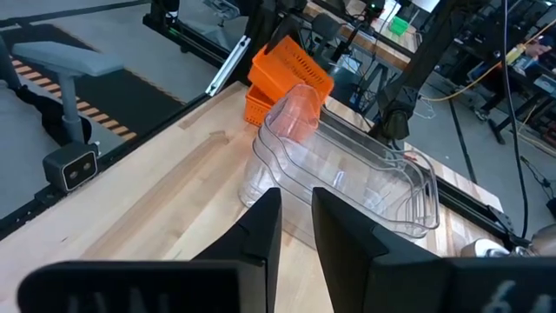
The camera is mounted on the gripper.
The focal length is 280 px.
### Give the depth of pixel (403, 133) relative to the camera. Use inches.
Estimated at 23.7in.

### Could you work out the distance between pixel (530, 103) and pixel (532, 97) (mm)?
Just about 82mm.

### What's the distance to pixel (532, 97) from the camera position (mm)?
About 3861mm.

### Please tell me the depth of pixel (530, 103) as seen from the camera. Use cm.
The camera is 388.4cm from pixel (530, 103).

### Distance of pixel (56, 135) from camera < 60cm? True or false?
False

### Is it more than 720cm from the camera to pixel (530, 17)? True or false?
False

